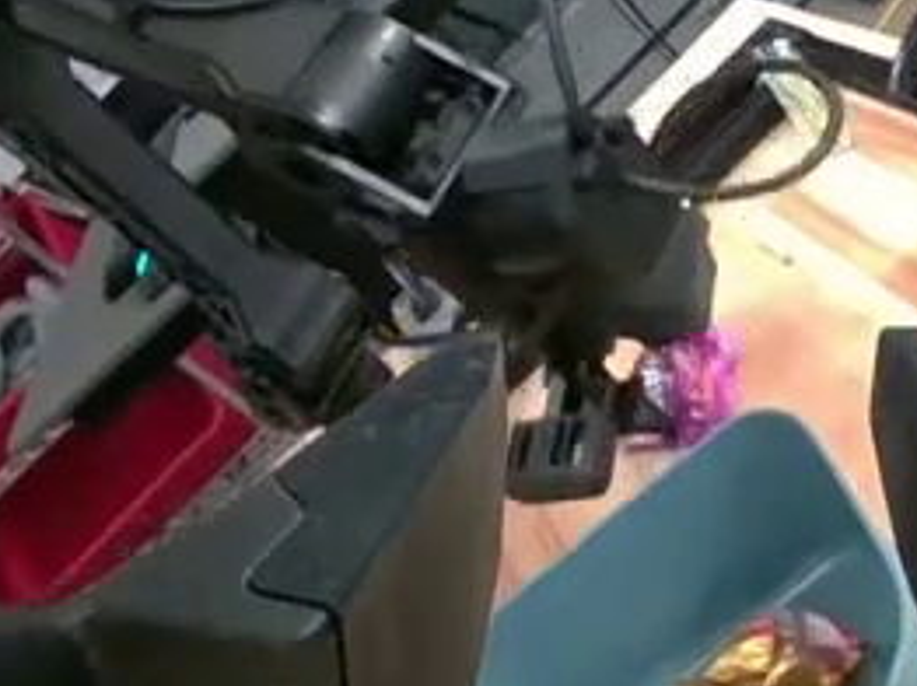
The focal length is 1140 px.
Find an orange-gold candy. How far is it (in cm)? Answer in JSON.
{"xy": [775, 680], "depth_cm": 42.2}
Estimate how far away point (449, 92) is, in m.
0.480
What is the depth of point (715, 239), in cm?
71.0
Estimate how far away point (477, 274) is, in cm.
46.9
